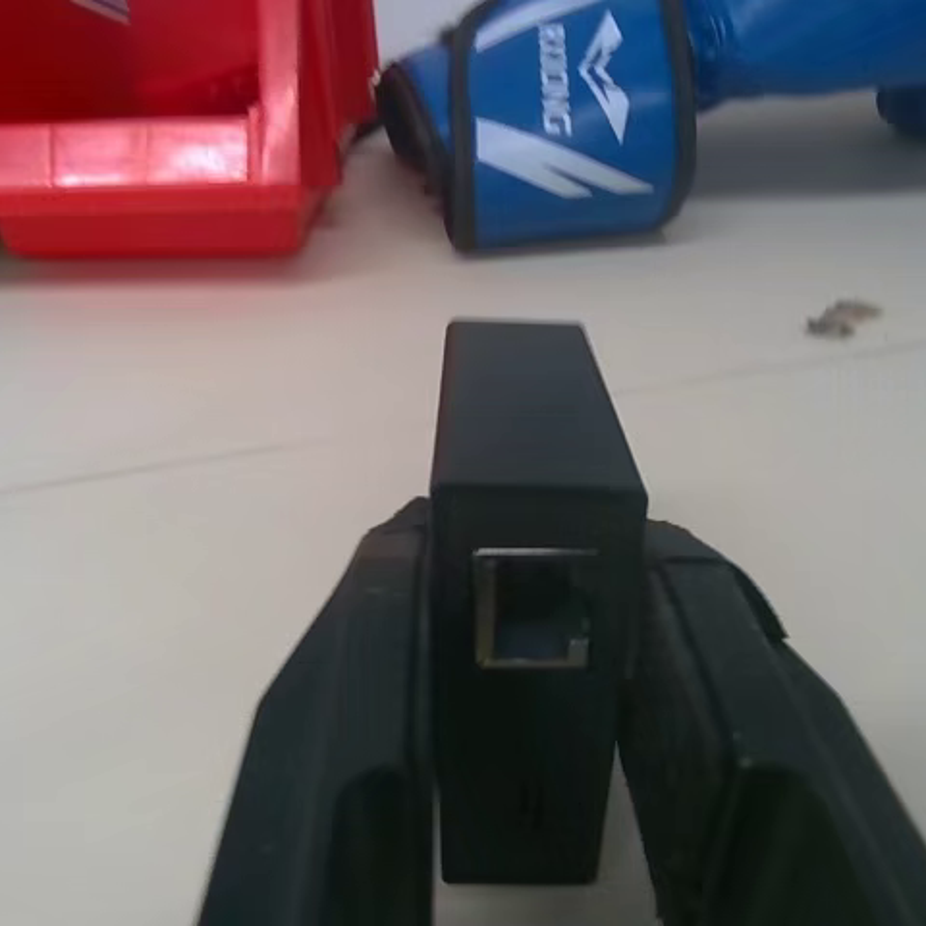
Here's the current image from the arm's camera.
camera-to-small black box at pixel (539, 496) distance (inches) = 2.7
the small black box at pixel (539, 496) grip opening (inches) = 0.8
